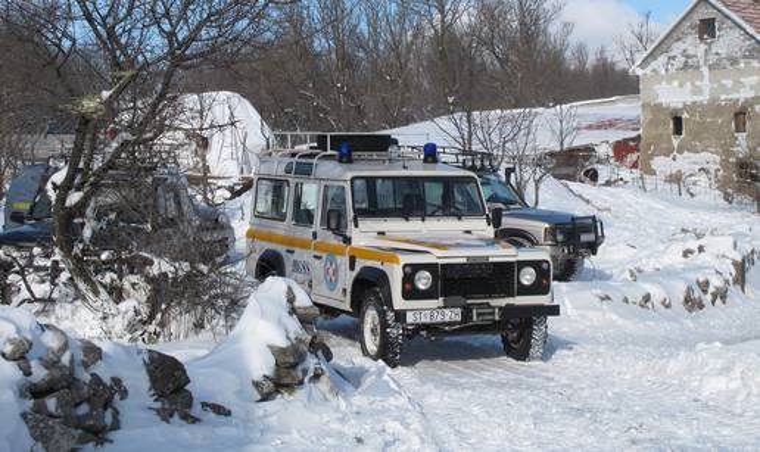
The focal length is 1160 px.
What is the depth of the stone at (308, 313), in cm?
965.6
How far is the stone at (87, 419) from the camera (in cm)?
684.8
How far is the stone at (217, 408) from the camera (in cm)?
787.1
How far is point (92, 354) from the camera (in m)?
7.322
